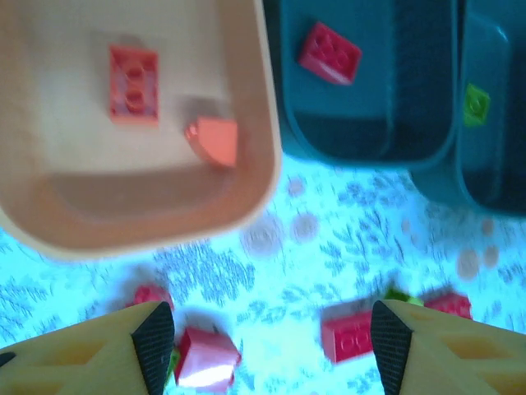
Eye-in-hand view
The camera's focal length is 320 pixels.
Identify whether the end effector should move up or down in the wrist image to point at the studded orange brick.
Up in the wrist-cam view.
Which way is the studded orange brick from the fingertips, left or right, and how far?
Around 3.6 in to the left.
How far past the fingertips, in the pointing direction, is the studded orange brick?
Roughly 6.3 in.
